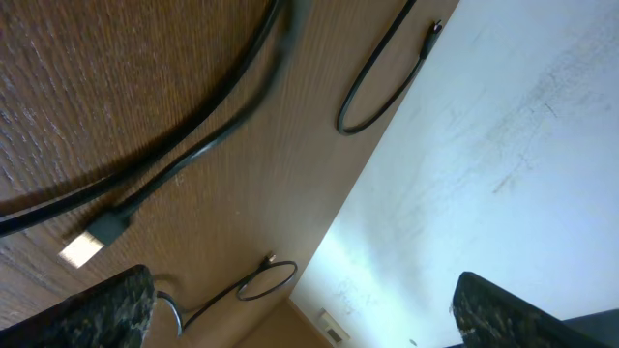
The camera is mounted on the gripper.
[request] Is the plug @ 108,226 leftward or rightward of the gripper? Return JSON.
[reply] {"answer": "left"}
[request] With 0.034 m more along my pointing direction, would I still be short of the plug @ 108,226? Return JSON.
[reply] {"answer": true}
